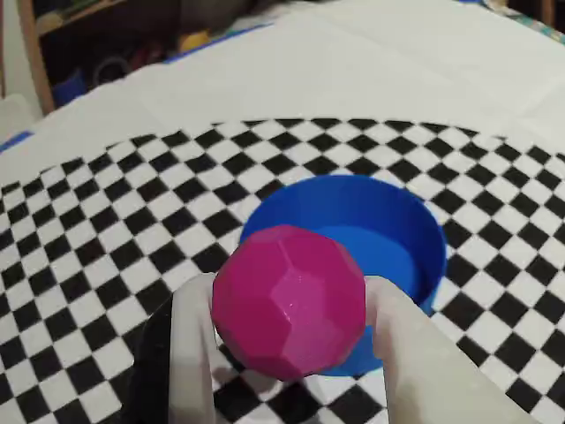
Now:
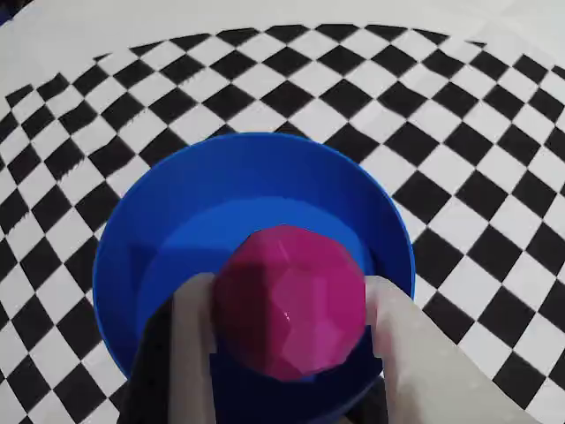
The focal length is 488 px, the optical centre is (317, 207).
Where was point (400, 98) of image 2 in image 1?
[442, 172]
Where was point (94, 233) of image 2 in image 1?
[217, 240]
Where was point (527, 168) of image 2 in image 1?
[529, 220]
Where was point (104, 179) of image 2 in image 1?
[226, 207]
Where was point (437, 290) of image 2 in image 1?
[462, 290]
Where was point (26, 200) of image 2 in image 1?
[154, 214]
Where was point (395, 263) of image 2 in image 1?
[435, 258]
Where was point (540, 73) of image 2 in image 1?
[545, 158]
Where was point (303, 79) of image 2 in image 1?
[374, 156]
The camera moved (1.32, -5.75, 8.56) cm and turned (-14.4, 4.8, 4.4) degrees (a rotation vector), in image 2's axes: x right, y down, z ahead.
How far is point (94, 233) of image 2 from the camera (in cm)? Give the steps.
In image 1: (217, 240)
Lens distortion: too large to triangulate
Depth ~ 19.2 cm
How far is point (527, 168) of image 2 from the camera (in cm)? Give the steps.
In image 1: (529, 220)
Lens distortion: too large to triangulate
Depth ~ 21.2 cm
